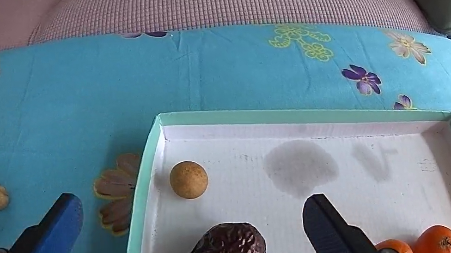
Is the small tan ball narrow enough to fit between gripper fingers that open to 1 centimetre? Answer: no
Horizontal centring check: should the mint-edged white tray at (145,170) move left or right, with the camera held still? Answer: right
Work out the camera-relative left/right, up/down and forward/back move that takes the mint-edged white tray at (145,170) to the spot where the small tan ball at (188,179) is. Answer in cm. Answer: right by 2.9 centimetres, then down by 0.5 centimetres, then back by 0.2 centimetres
